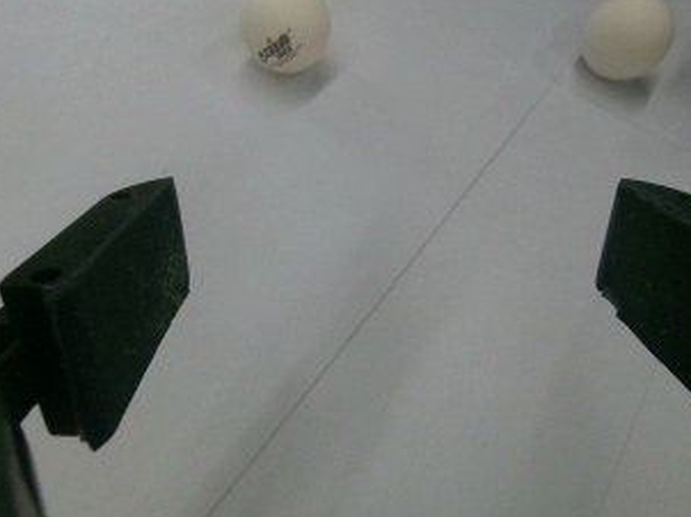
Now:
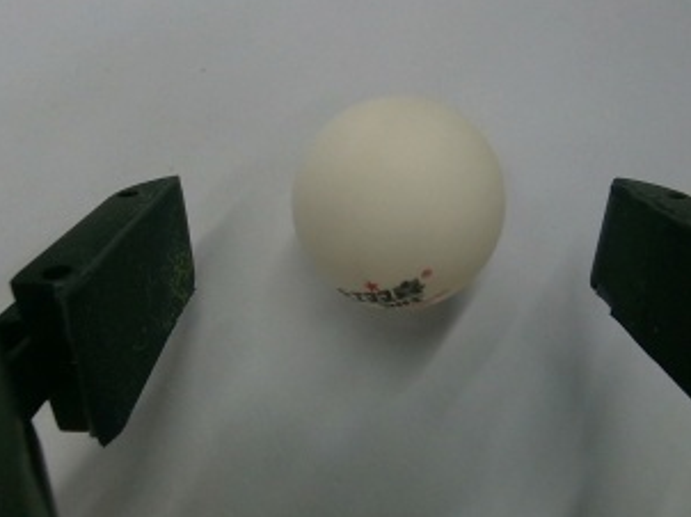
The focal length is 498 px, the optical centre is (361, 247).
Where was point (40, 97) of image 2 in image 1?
[127, 10]
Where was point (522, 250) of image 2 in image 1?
[360, 66]
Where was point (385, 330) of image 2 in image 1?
[288, 92]
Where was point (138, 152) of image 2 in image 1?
[173, 29]
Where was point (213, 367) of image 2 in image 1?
[208, 101]
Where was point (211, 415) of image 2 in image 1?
[207, 116]
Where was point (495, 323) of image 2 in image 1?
[343, 91]
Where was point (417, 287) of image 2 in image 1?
[288, 39]
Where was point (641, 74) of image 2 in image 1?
[435, 1]
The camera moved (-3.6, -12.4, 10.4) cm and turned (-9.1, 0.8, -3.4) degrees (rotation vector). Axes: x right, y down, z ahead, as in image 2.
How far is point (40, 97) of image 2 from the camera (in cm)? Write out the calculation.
Same point in image 1: (127, 10)
Lens distortion: small
Without the rotation = (127, 10) rotated by (9.1, -0.8, 3.4) degrees = (113, -114)
Disparity in y = -114 - 97 = -211 px
Pixels from centre = -114 - 247 = -361 px
Depth = (focal length · move down - pixels from centre · move ahead) / disparity = (498 · (-12.4) - (-361) · 10.4) / (-211) = (-6175.2 - (-3754.4)) / (-211) = -2420.8 / (-211) = 11.5 cm
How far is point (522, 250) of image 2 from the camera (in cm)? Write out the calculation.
Same point in image 1: (360, 66)
Lens distortion: small
Without the rotation = (360, 66) rotated by (9.1, -0.8, 3.4) degrees = (367, -30)
Disparity in y = -30 - 250 = -280 px
Pixels from centre = -30 - 247 = -277 px
Depth = (focal length · move down - pixels from centre · move ahead) / disparity = (498 · (-12.4) - (-277) · 10.4) / (-280) = (-6175.2 - (-2880.8)) / (-280) = -3294.4 / (-280) = 11.8 cm
